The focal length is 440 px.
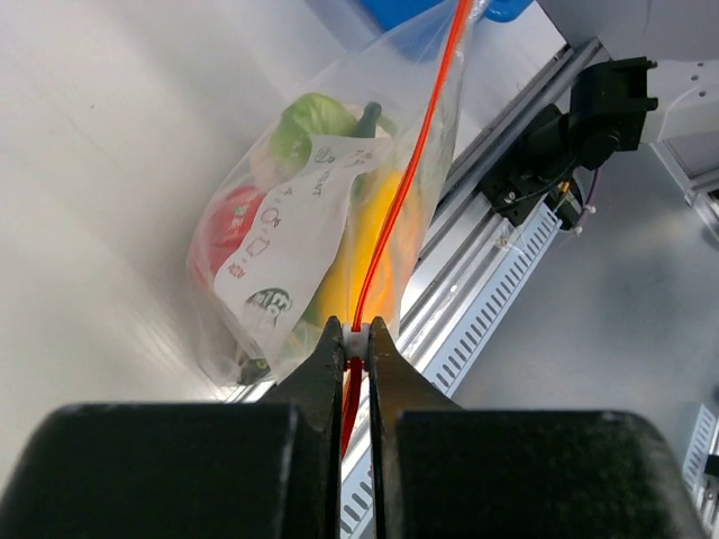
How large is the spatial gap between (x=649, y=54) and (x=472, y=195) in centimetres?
42.8

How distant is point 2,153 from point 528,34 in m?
0.632

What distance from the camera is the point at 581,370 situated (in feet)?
1.694

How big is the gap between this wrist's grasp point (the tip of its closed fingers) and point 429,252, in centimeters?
31.5

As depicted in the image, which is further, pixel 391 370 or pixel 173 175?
pixel 173 175

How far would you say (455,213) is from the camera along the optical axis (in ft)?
1.578

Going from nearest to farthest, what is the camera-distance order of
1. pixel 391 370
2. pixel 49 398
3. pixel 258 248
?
1. pixel 391 370
2. pixel 258 248
3. pixel 49 398

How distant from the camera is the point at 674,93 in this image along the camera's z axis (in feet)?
1.327

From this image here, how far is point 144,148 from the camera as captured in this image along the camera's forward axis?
1.140 ft

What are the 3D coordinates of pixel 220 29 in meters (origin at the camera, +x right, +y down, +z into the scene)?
(-0.131, -0.224, 0.400)

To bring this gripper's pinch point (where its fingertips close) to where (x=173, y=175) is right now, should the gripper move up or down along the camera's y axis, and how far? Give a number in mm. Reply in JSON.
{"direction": "up", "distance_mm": 97}

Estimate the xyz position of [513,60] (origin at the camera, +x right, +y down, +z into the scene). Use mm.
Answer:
(203, -288, 588)

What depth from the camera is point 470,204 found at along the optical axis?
493 mm

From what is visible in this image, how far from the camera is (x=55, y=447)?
32 millimetres

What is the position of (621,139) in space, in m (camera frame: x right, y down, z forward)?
(0.262, -0.135, 0.442)

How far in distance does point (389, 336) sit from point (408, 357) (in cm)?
30.3

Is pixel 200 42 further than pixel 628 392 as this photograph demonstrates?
No

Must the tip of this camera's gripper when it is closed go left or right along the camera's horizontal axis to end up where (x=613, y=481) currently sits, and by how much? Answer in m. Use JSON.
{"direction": "right", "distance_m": 0.019}

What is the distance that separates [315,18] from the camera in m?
0.452

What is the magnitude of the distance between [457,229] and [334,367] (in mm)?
400

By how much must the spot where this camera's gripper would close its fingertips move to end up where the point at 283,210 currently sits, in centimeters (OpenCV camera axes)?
(-4.0, -5.1, 8.4)

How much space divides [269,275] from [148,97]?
0.773 feet

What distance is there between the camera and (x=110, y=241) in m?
0.323

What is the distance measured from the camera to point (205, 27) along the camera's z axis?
1.289 ft

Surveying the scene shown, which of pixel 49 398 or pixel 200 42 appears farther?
pixel 200 42

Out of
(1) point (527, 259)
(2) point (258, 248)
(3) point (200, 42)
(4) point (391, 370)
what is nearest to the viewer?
(4) point (391, 370)

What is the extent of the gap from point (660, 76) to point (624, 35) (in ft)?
1.054
